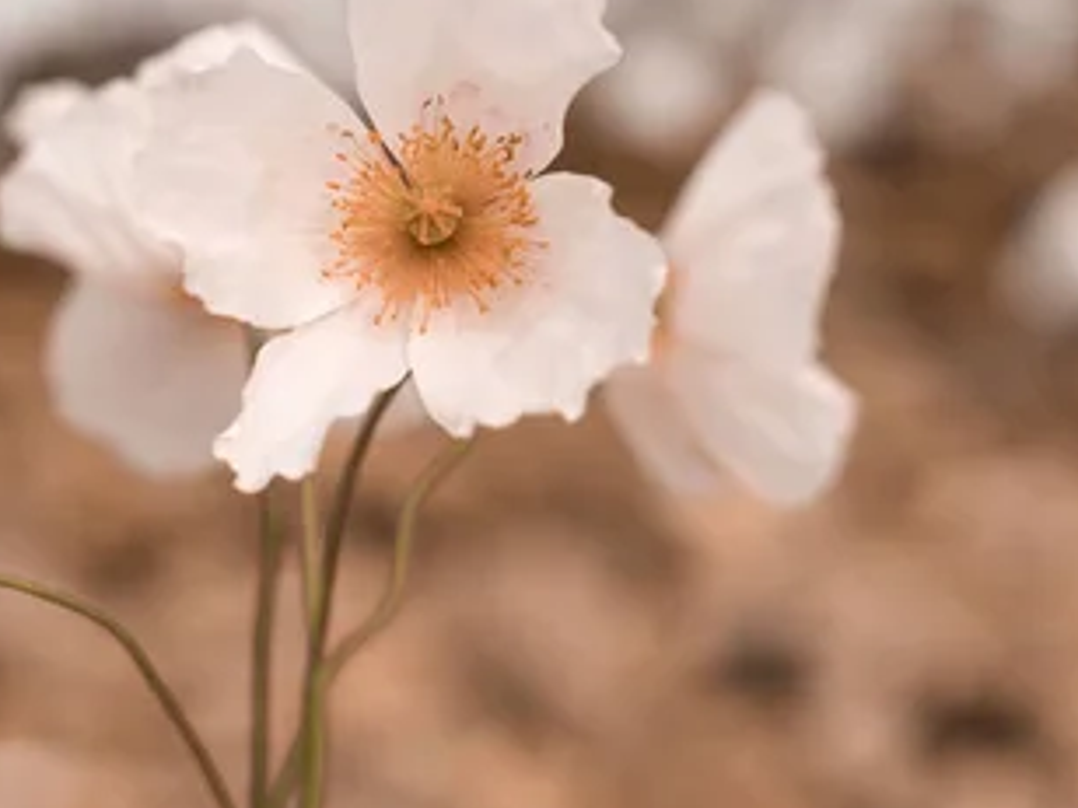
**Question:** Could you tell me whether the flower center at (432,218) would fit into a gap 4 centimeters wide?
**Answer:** Yes

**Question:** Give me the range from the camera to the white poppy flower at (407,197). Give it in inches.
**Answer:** 14.0 inches or so.

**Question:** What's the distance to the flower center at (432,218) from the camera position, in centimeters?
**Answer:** It's roughly 35.3 centimeters from the lens.

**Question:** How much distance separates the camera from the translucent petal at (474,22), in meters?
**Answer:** 0.354 meters or so.

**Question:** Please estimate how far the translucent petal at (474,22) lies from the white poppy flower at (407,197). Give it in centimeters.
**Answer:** It's about 2.0 centimeters.

